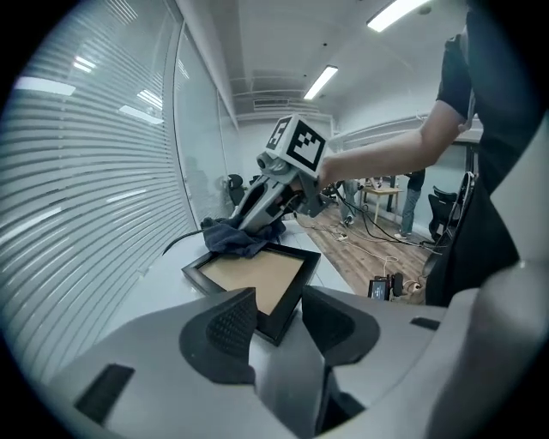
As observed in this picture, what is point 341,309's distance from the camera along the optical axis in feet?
0.205

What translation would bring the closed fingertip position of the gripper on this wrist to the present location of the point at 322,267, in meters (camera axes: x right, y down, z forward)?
(0.051, 0.008, 0.049)

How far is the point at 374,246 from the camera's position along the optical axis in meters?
1.623

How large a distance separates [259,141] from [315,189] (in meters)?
3.753

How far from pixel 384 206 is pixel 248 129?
3.940m

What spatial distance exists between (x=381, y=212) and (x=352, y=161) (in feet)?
10.085

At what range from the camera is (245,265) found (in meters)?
0.163

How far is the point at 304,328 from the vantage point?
8.9cm

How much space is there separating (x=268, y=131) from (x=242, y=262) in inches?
153.41

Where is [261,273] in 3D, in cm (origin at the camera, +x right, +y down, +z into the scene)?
(-2.0, 6.4, 14.8)

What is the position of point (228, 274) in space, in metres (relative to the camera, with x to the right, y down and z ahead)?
(-0.062, 0.069, 0.148)

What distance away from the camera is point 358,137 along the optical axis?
2427 millimetres

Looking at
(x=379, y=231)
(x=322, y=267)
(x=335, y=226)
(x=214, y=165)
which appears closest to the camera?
(x=322, y=267)

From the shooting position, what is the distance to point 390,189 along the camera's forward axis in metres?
1.841

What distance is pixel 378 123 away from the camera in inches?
64.43

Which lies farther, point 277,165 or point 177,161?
point 177,161

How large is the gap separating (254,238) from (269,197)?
0.067 metres

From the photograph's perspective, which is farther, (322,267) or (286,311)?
(322,267)

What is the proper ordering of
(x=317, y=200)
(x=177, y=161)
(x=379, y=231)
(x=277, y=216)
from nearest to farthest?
(x=277, y=216) → (x=317, y=200) → (x=177, y=161) → (x=379, y=231)

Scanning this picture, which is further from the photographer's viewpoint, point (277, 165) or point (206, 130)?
point (206, 130)

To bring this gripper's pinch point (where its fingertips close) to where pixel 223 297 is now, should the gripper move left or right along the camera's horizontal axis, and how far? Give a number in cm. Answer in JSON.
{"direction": "left", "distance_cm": 4.5}

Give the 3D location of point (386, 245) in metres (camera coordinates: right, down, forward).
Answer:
(1.615, 0.380, 1.562)

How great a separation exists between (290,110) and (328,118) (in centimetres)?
110.6

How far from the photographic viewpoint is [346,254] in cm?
162.0

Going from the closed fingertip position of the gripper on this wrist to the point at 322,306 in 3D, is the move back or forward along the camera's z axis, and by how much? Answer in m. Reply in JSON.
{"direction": "back", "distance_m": 0.030}

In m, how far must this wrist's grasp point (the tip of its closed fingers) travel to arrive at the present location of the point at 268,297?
0.028

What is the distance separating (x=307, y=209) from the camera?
0.221m
